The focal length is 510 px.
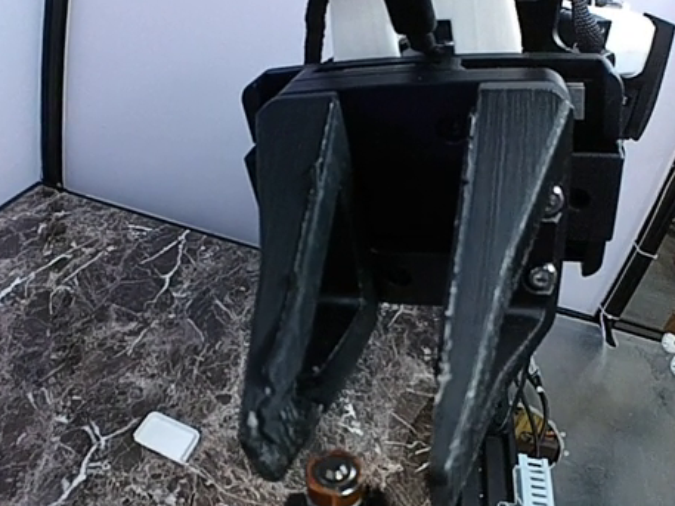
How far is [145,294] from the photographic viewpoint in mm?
612

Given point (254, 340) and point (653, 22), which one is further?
point (653, 22)

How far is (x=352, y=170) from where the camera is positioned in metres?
0.124

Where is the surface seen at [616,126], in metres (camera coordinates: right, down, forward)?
(0.072, -0.032, 0.115)

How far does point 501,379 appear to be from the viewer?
97 mm

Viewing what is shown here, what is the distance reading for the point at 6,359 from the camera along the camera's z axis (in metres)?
0.461

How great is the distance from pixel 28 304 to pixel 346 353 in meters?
0.568

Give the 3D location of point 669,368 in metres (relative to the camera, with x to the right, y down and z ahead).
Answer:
(0.565, 0.197, 0.720)

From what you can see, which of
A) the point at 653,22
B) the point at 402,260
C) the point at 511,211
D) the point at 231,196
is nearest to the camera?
the point at 511,211

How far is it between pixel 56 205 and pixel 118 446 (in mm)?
472

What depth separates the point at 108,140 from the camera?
0.804 metres

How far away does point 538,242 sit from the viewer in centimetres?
11.4

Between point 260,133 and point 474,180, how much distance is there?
1.95 inches

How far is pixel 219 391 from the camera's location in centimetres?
51.2

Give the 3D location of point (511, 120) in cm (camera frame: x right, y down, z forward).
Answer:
(3.4, -2.6, 9.3)

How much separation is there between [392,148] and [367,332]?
0.049m

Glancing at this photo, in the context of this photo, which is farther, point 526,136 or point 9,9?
point 9,9

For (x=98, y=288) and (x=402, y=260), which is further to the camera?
(x=98, y=288)

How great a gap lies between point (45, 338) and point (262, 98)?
50.0 centimetres

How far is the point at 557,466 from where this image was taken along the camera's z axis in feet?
1.682

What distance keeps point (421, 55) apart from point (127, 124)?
30.38 inches

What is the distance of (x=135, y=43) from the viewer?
0.710m

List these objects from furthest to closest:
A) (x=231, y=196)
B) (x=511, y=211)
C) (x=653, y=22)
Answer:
1. (x=231, y=196)
2. (x=653, y=22)
3. (x=511, y=211)
